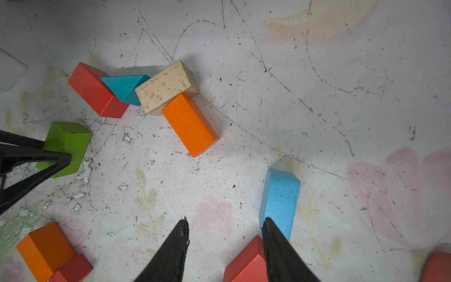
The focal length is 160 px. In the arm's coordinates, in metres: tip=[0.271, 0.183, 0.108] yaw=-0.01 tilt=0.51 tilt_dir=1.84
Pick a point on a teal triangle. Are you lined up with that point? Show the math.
Teal triangle: at (122, 85)
Going straight down, the gripper lands at: (236, 186)
Error right in the picture ~ -0.125 m
Error up in the picture ~ 0.106 m
Picture right, in the arm's axes = (cos(yaw), sin(yaw)) = (cos(-0.01), sin(-0.01)) = (1.000, -0.010)
Picture up, in the arm's axes = (-sin(yaw), cos(yaw)) = (0.010, 1.000)
Move = error right * picture right + error up * picture up = -0.125 * (1.000, -0.010) + 0.106 * (0.010, 1.000) = (-0.124, 0.107) m
Goal = tip + move = (0.271, 0.183) + (-0.124, 0.107) = (0.147, 0.290) m
Length of the move = sqrt((-0.124)**2 + 0.107**2) = 0.164 m
Lined up (within 0.02 m)? 0.164 >= 0.02, so no
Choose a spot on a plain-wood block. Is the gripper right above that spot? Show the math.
Plain-wood block: at (174, 81)
Going straight down, the gripper lands at: (236, 186)
Error right in the picture ~ -0.064 m
Error up in the picture ~ 0.107 m
Picture right, in the arm's axes = (cos(yaw), sin(yaw)) = (cos(-0.01), sin(-0.01)) = (1.000, -0.010)
Picture up, in the arm's axes = (-sin(yaw), cos(yaw)) = (0.010, 1.000)
Move = error right * picture right + error up * picture up = -0.064 * (1.000, -0.010) + 0.107 * (0.010, 1.000) = (-0.063, 0.108) m
Goal = tip + move = (0.271, 0.183) + (-0.063, 0.108) = (0.208, 0.291) m
Length of the move = sqrt((-0.063)**2 + 0.108**2) = 0.125 m
Lined up (within 0.02 m)? 0.125 >= 0.02, so no
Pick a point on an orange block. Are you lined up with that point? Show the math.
Orange block: at (195, 131)
Going straight down, the gripper lands at: (236, 186)
Error right in the picture ~ -0.042 m
Error up in the picture ~ 0.059 m
Picture right, in the arm's axes = (cos(yaw), sin(yaw)) = (cos(-0.01), sin(-0.01)) = (1.000, -0.010)
Picture up, in the arm's axes = (-sin(yaw), cos(yaw)) = (0.010, 1.000)
Move = error right * picture right + error up * picture up = -0.042 * (1.000, -0.010) + 0.059 * (0.010, 1.000) = (-0.041, 0.059) m
Goal = tip + move = (0.271, 0.183) + (-0.041, 0.059) = (0.230, 0.242) m
Length of the move = sqrt((-0.041)**2 + 0.059**2) = 0.072 m
Lined up (within 0.02 m)? 0.072 >= 0.02, so no
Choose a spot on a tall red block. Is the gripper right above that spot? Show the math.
Tall red block: at (85, 81)
Going straight down, the gripper lands at: (236, 186)
Error right in the picture ~ -0.174 m
Error up in the picture ~ 0.112 m
Picture right, in the arm's axes = (cos(yaw), sin(yaw)) = (cos(-0.01), sin(-0.01)) = (1.000, -0.010)
Picture up, in the arm's axes = (-sin(yaw), cos(yaw)) = (0.010, 1.000)
Move = error right * picture right + error up * picture up = -0.174 * (1.000, -0.010) + 0.112 * (0.010, 1.000) = (-0.173, 0.114) m
Goal = tip + move = (0.271, 0.183) + (-0.173, 0.114) = (0.098, 0.297) m
Length of the move = sqrt((-0.173)**2 + 0.114**2) = 0.207 m
Lined up (within 0.02 m)? 0.207 >= 0.02, so no
